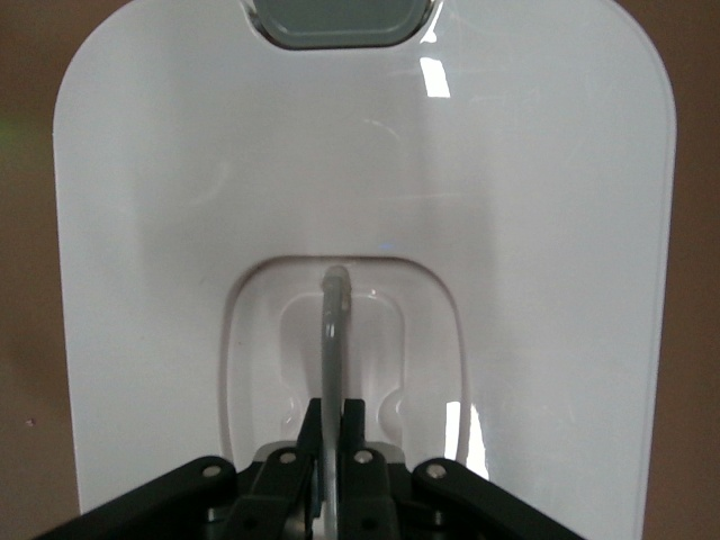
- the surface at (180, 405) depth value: 7 inches
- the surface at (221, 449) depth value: 7 inches
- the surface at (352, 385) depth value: 7 inches
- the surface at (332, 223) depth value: 6 inches
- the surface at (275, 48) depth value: 6 inches
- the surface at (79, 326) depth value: 7 inches
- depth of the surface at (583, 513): 6 inches
